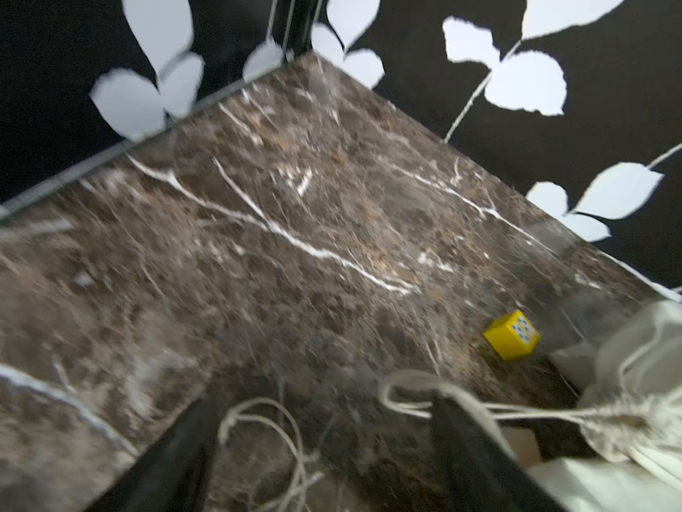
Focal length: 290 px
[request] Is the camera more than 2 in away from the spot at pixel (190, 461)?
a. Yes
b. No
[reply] a.
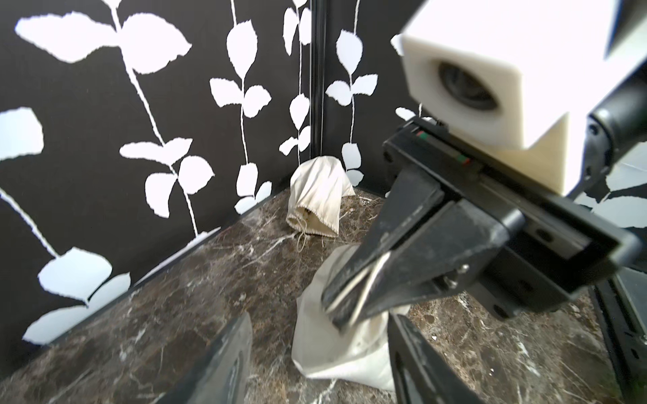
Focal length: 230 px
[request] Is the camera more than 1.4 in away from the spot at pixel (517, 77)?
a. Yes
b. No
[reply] a.
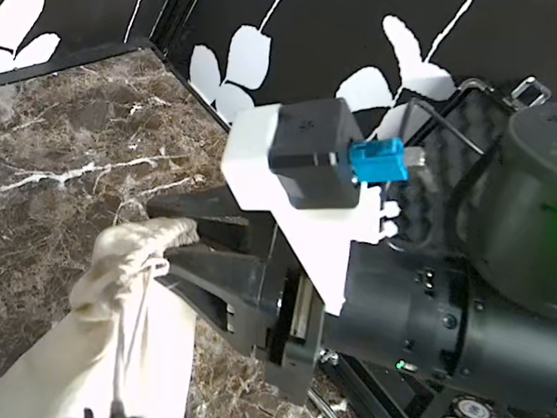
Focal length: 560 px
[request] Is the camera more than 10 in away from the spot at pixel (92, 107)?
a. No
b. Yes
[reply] b.
